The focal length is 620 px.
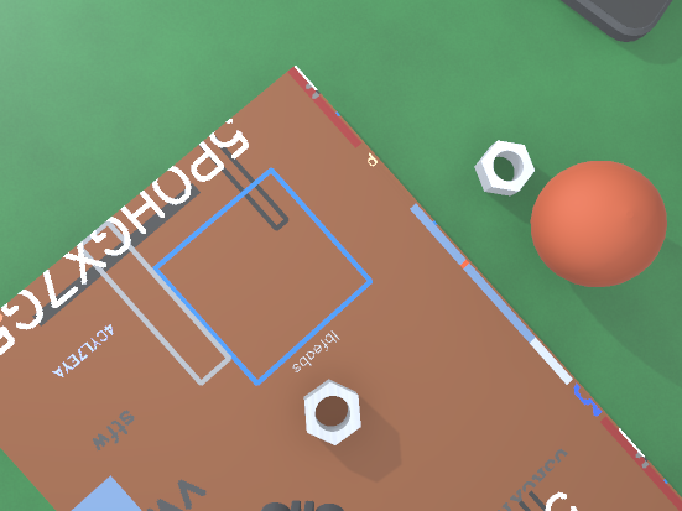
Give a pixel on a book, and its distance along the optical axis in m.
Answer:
[270, 309], 0.194 m

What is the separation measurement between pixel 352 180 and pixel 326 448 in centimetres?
8.4

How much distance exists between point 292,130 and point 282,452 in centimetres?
10.0

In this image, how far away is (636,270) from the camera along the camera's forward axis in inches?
7.25

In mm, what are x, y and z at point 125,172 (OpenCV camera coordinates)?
(-71, -27, 206)

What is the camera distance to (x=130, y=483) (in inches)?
7.34

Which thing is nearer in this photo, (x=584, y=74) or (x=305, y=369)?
(x=305, y=369)

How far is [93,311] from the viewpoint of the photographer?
19.0 cm

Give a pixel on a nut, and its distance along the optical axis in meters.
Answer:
(334, 431), 0.184 meters

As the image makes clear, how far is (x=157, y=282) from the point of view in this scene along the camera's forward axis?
0.192 m

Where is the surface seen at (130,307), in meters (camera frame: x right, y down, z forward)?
(-0.064, 0.016, 0.191)

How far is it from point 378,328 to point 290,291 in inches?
1.18

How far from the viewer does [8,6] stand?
0.208 meters

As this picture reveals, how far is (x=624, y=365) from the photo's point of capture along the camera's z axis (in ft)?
0.699

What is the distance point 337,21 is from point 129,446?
0.154 m

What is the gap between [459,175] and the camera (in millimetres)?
215

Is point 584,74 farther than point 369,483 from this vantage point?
Yes

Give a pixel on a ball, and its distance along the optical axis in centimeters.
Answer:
(598, 223), 17.7 centimeters

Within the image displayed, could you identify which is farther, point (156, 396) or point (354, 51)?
point (354, 51)

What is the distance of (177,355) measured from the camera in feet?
0.625
